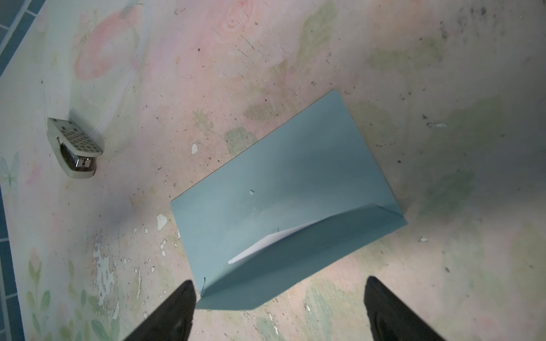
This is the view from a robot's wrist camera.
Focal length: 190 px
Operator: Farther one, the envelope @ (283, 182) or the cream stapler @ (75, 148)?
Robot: The cream stapler
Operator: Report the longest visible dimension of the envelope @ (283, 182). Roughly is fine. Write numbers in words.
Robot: Twenty-two centimetres
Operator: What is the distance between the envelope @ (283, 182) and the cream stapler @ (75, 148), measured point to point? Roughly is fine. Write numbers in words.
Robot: Thirty centimetres
